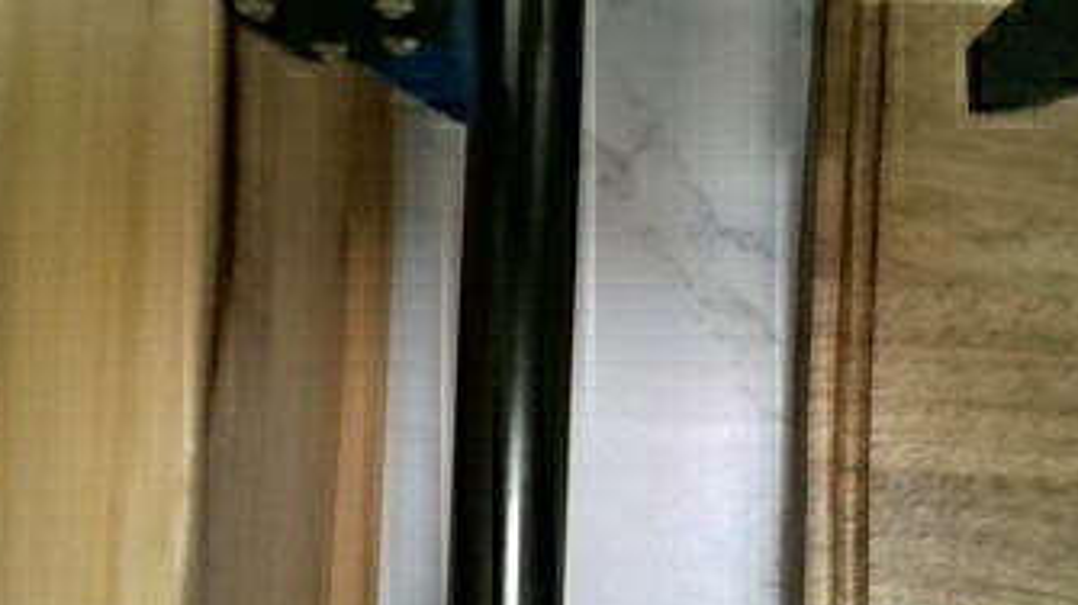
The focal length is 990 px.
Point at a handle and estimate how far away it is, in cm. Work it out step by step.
Pixel: (516, 400)
Endpoints: (458, 384), (567, 388)
Span in the image = sqrt((567 - 458)^2 + (388 - 384)^2) = 109 px
Actual span: about 1.9 cm
Depth = focal length * actual span / span in the image = 990 * 1.9 / 109 = 17.3 cm
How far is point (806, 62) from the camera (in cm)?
26.2
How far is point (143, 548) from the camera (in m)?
0.14
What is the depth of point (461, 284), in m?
0.18
